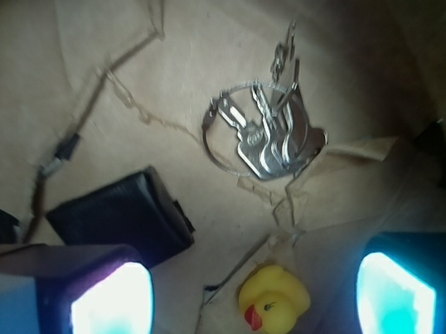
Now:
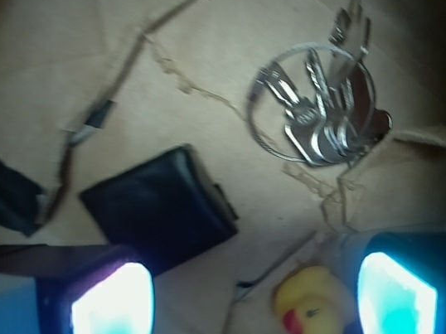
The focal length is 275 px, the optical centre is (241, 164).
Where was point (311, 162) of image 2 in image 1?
[260, 177]
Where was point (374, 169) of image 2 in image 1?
[315, 177]
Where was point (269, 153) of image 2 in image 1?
[224, 171]
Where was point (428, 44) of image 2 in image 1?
[353, 69]
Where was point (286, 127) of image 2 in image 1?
[238, 147]
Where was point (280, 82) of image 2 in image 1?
[230, 109]
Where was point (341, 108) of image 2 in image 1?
[284, 128]
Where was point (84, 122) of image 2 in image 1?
[54, 156]
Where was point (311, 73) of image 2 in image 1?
[256, 100]
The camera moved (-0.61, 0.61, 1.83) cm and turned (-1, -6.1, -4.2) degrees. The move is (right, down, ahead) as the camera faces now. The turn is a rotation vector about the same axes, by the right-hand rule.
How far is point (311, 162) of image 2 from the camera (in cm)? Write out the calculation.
In image 1: (260, 177)
Lens distortion: small
Corrected for the turn = (260, 177) rotated by (1, 6.1, 4.2) degrees = (289, 175)
Disparity in x = 289 - 311 = -22 px
Pixels from centre = 289 - 241 = 48 px
Depth = (focal length * move right - pixels from centre * move ahead) / disparity = (275 * (-0.61) - 48 * 1.83) / (-22) = (-167.75 - 87.84) / (-22) = -255.59 / (-22) = 11.6 cm
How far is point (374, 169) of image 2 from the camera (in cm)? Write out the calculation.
In image 1: (315, 177)
Lens distortion: small
Corrected for the turn = (315, 177) rotated by (1, 6.1, 4.2) degrees = (346, 179)
Disparity in x = 346 - 374 = -28 px
Pixels from centre = 346 - 241 = 105 px
Depth = (focal length * move right - pixels from centre * move ahead) / disparity = (275 * (-0.61) - 105 * 1.83) / (-28) = (-167.75 - 192.15) / (-28) = -359.9 / (-28) = 12.9 cm
